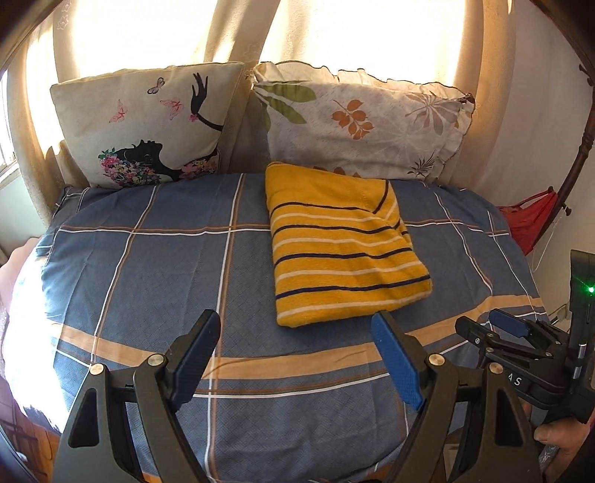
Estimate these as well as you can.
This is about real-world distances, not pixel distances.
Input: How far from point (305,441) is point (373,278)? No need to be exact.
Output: 20 centimeters
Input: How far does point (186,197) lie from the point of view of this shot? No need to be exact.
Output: 39 centimeters
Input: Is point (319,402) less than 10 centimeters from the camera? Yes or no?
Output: no
